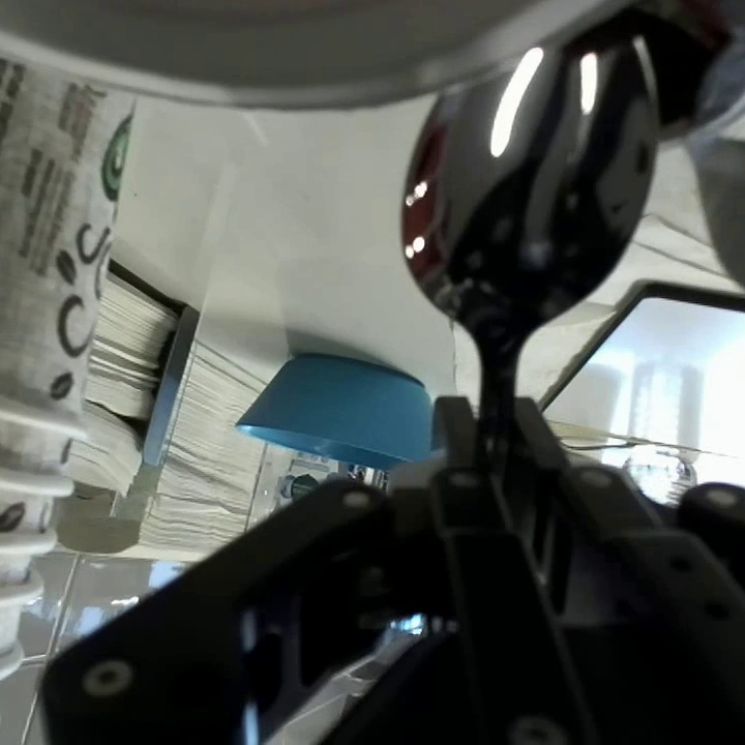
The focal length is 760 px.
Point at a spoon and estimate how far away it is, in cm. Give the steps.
Position in the image: (530, 177)
Edge pixels: (406, 182), (609, 274)
Apparent size = √((609 - 406)² + (274 - 182)²) = 223 px
Actual size ≈ 4.3 cm
Distance = focal length · actual size / apparent size = 760 · 4.3 / 223 = 14.7 cm
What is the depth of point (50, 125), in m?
0.151
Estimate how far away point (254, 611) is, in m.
0.096
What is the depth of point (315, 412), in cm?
53.6
